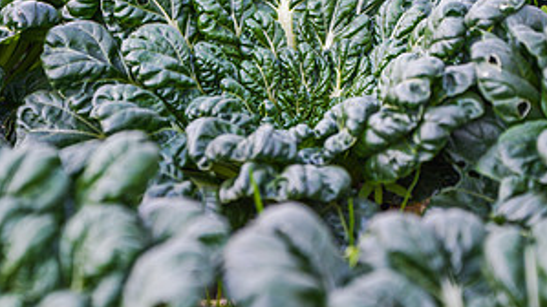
> Say the depth of the rosette of leaves at (278, 64).
70.9 centimetres
